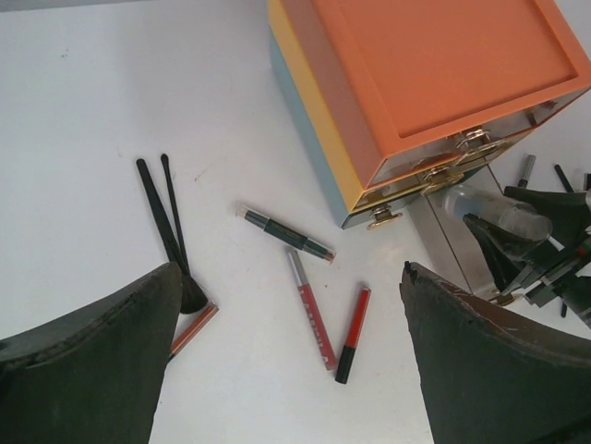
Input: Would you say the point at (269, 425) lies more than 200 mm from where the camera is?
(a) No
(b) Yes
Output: (b)
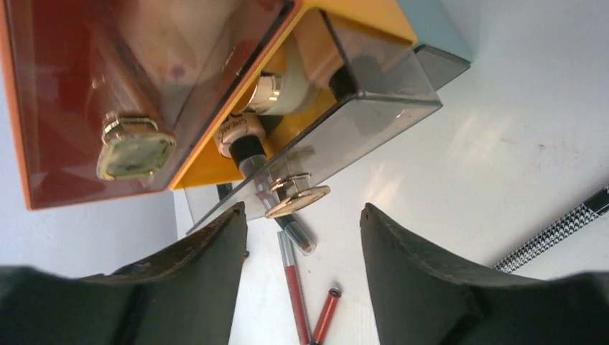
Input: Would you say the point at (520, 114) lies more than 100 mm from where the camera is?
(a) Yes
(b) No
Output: (a)
